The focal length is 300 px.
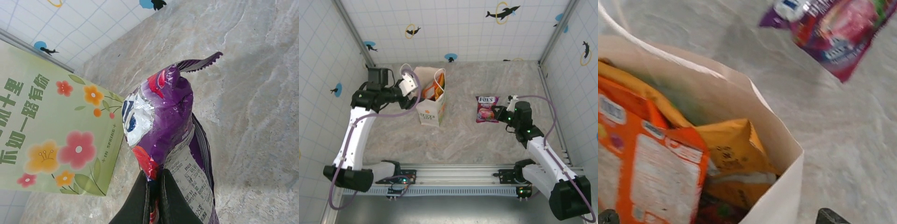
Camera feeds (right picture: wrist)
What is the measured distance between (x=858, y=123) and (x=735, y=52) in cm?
23.8

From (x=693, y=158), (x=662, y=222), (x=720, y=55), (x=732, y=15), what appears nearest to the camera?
(x=693, y=158)

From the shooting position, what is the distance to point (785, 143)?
0.556ft

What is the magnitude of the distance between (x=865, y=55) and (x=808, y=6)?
0.607 ft

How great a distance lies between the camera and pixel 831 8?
0.366m

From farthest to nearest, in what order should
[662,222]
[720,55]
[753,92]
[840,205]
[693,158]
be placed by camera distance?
[720,55] > [840,205] > [662,222] > [693,158] > [753,92]

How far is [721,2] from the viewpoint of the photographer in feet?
2.012

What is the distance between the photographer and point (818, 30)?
0.374 meters

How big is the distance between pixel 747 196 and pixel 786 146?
0.105 m

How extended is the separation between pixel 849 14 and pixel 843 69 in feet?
0.227

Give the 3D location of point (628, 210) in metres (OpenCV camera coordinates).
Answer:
(-0.100, 0.083, 0.241)

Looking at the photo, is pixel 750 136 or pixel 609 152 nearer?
pixel 750 136

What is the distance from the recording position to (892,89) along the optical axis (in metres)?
0.468

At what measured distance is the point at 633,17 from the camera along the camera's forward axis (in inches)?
24.71

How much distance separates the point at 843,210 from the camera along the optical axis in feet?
1.273

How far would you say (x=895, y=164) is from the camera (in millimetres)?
411

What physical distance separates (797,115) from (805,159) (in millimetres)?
71

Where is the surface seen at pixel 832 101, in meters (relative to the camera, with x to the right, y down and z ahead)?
(0.127, -0.015, 0.469)

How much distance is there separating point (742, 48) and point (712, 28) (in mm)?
83

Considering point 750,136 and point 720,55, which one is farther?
point 720,55

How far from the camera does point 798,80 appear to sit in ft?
1.625

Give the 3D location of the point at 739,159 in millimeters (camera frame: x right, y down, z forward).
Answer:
(-6, 33, 209)
